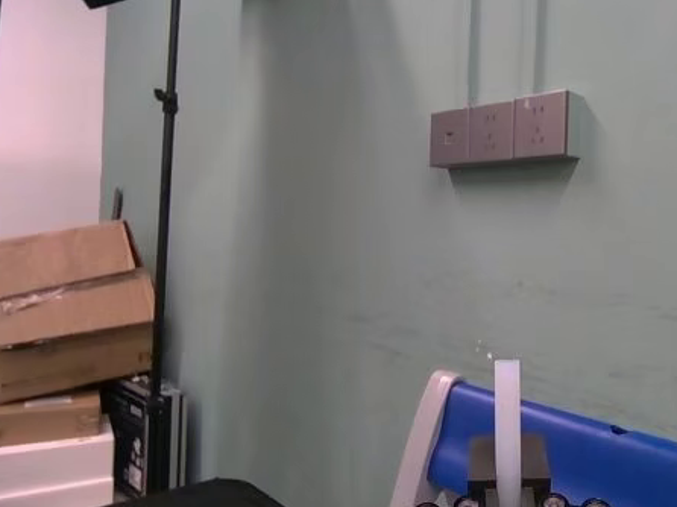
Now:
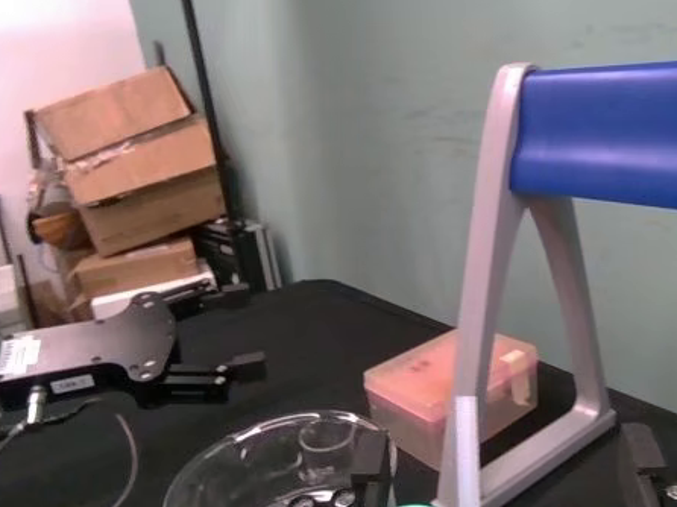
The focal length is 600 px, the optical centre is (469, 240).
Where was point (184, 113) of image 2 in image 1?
[129, 266]
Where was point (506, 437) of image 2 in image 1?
out of view
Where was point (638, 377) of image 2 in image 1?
out of view
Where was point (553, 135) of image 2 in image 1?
[468, 444]
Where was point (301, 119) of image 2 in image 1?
[246, 296]
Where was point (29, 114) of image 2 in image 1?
out of view
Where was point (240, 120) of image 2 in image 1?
[184, 282]
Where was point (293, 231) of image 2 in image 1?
[212, 402]
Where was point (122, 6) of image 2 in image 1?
[93, 151]
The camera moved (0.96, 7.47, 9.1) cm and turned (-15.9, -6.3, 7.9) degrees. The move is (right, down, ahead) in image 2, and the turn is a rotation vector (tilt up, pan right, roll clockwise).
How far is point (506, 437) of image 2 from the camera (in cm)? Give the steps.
Match in image 1: out of view, so can't triangulate
Estimated depth ≈ 46.2 cm
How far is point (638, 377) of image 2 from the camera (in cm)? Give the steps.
Match in image 1: out of view, so can't triangulate
Estimated depth ≈ 83.7 cm
